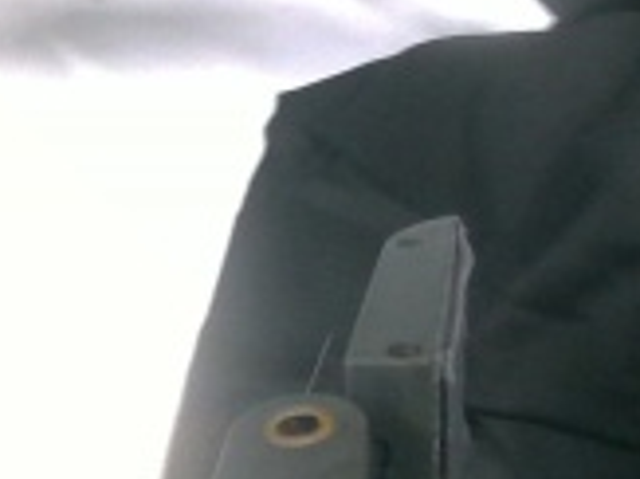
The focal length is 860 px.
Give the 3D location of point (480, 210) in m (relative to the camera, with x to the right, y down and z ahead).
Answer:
(0.033, -0.006, 0.169)

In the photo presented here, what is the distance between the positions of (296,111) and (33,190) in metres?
0.060

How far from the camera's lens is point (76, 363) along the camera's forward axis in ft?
0.581

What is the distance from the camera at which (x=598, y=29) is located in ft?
0.597

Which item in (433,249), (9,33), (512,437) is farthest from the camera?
(9,33)

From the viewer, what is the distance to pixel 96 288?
0.187 meters

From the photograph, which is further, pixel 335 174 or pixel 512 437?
pixel 335 174

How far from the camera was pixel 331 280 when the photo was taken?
0.561ft

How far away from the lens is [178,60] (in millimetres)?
226

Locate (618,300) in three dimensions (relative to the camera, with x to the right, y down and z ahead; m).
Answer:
(0.051, 0.011, 0.141)

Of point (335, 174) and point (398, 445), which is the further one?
point (335, 174)

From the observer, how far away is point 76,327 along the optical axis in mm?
182

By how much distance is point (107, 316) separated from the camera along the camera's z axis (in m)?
0.182

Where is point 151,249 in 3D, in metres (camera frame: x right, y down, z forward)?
(-0.034, 0.002, 0.191)

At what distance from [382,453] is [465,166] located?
0.362 feet

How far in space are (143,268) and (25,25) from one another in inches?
3.56

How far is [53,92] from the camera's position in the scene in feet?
0.735

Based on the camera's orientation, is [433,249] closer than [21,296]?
Yes

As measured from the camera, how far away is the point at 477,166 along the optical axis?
0.572 feet

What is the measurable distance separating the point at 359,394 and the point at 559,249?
92mm

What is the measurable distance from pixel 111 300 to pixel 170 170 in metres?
0.035

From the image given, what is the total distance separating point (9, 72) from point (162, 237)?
0.071 m

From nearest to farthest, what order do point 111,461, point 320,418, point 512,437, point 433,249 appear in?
point 320,418 → point 433,249 → point 512,437 → point 111,461
